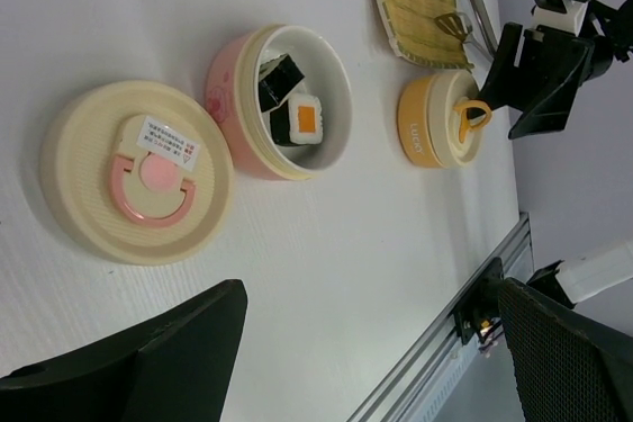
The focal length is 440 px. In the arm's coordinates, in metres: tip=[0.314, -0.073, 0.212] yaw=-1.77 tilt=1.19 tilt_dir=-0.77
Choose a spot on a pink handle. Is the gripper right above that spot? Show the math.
Pink handle: pixel (124, 165)
Going straight down, the gripper lands at: (113, 272)
Gap right in the image: about -0.003 m
Gap up in the image: about 0.064 m
Image right, in the arm's axes = (cos(yaw), sin(yaw)) = (cos(-1.77), sin(-1.77)) = (-0.198, -0.980)
Image up, in the arm's axes = (-sin(yaw), cos(yaw)) = (0.980, -0.198)
Move = gap right * image right + gap up * image up = -0.003 * (-0.198, -0.980) + 0.064 * (0.980, -0.198) = (0.063, -0.010) m
Goal = tip + move = (0.314, -0.073) + (0.063, -0.010) = (0.377, -0.083) m
Length of the move = sqrt(0.063^2 + (-0.010)^2) = 0.064 m
Lined up (within 0.02 m)? 0.064 >= 0.02, so no
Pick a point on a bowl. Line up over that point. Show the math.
Bowl: pixel (231, 91)
Going straight down, the gripper lands at: (113, 272)
Gap right in the image: about 0.056 m
Gap up in the image: about 0.120 m
Image right, in the arm's axes = (cos(yaw), sin(yaw)) = (cos(-1.77), sin(-1.77)) = (-0.198, -0.980)
Image up, in the arm's axes = (-sin(yaw), cos(yaw)) = (0.980, -0.198)
Move = gap right * image right + gap up * image up = 0.056 * (-0.198, -0.980) + 0.120 * (0.980, -0.198) = (0.107, -0.079) m
Goal = tip + move = (0.314, -0.073) + (0.107, -0.079) = (0.421, -0.152) m
Length of the move = sqrt(0.107^2 + (-0.079)^2) = 0.133 m
Lined up before moving (within 0.02 m)? 0.133 >= 0.02, so no
